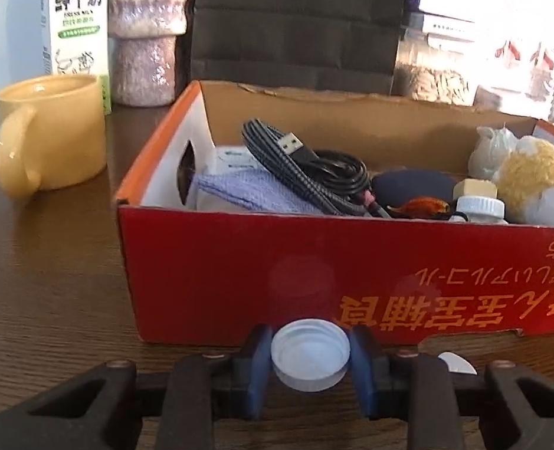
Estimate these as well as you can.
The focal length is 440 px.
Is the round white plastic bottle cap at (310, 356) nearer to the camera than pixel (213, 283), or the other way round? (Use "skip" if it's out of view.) The round white plastic bottle cap at (310, 356).
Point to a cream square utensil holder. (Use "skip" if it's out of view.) skip
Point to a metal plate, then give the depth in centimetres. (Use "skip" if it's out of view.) skip
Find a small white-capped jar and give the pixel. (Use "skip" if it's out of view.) (480, 208)
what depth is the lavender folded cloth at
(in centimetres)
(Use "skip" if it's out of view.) 19.6 centimeters.
